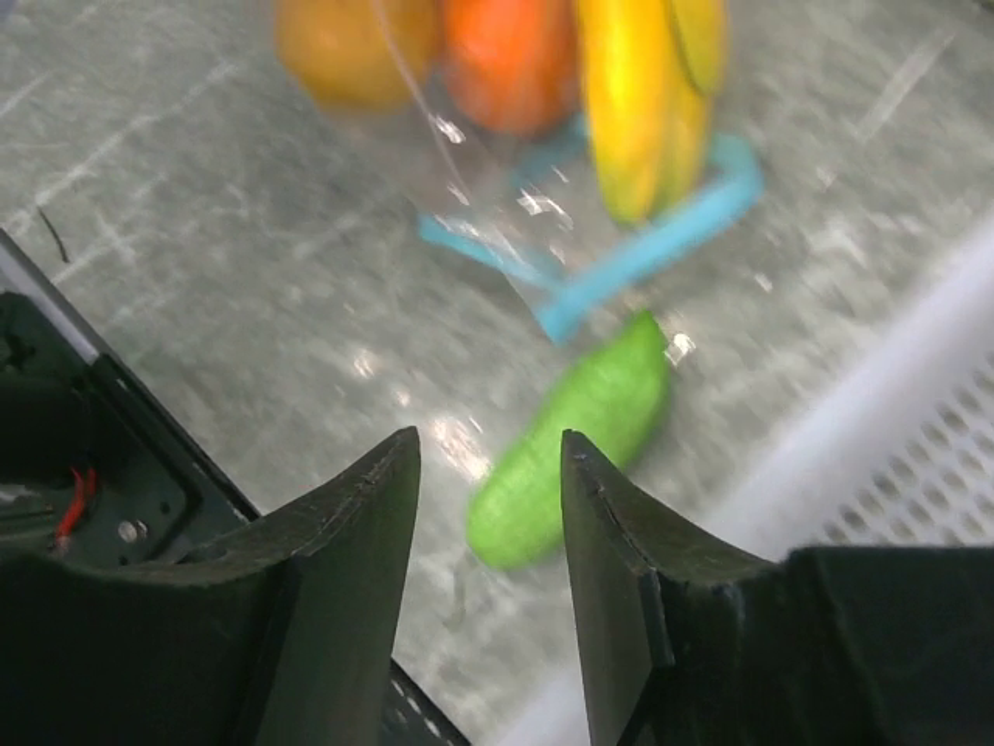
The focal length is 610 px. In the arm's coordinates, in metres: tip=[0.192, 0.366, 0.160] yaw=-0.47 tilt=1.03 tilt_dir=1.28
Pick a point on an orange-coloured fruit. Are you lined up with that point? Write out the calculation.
Orange-coloured fruit: pixel (344, 47)
Where the gripper would land if lowered straight down: (588, 448)
Gap right in the image ≈ -0.069 m
Gap up in the image ≈ 0.145 m
Image right, in the arm's axes = (cos(yaw), sin(yaw)) = (cos(-0.47), sin(-0.47)) = (0.892, -0.453)
Image up, in the arm's axes = (-sin(yaw), cos(yaw)) = (0.453, 0.892)
Move = gap right · image right + gap up · image up = -0.069 · (0.892, -0.453) + 0.145 · (0.453, 0.892) = (0.004, 0.161) m
Target = tip + move = (0.192, 0.366) + (0.004, 0.161) = (0.196, 0.527) m
Distance to move = √(0.004² + 0.161²) = 0.161 m
Lined up (within 0.02 m)? 0.161 ≥ 0.02, so no
